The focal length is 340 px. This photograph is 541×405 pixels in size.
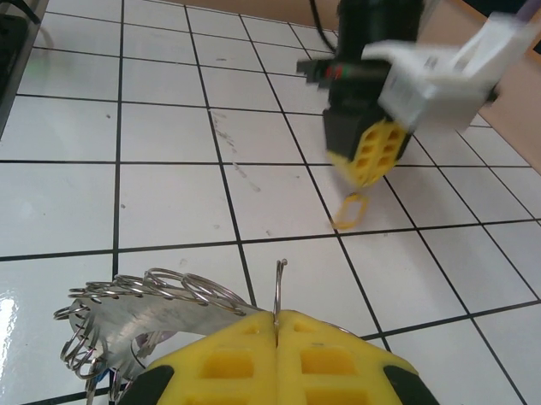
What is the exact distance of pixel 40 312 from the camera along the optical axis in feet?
0.721

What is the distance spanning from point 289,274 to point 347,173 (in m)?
0.098

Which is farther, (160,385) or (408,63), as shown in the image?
(408,63)

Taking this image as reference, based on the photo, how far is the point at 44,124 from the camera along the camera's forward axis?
1.078ft

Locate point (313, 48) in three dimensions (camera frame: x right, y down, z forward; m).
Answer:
(0.079, -0.282, 0.618)

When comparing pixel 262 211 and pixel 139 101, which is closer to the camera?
pixel 262 211

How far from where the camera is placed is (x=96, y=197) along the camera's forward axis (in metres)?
0.289

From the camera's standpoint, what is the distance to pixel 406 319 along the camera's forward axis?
0.946ft

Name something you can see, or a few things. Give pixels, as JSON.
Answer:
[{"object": "keyring", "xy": [155, 293]}]

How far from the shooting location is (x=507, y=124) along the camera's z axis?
0.602 metres

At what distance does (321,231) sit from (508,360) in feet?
0.636

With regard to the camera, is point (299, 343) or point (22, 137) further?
point (22, 137)

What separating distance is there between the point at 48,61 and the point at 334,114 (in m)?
0.350

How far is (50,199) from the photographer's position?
0.276 meters

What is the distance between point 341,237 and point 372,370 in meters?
0.274

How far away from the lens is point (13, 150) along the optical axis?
0.299 meters

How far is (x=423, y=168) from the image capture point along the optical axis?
448mm

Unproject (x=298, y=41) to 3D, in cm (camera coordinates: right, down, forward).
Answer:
(5.1, -29.6, 62.0)
